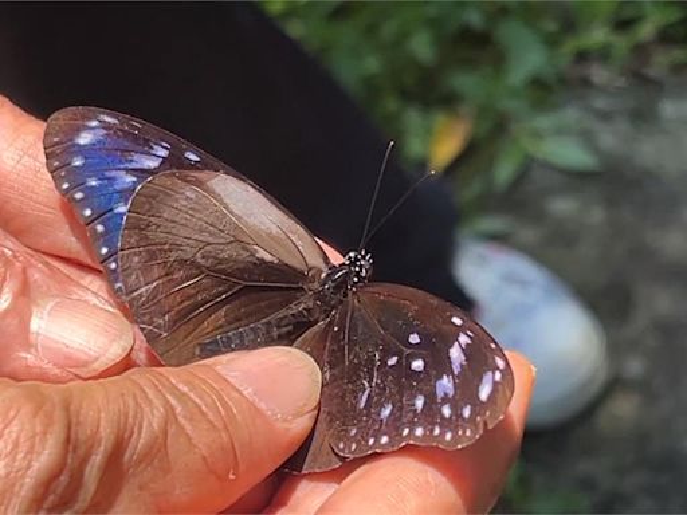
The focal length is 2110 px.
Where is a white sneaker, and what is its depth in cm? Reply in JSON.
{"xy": [537, 326], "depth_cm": 109.6}
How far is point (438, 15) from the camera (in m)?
1.184
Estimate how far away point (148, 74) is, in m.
0.914
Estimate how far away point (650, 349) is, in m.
1.071
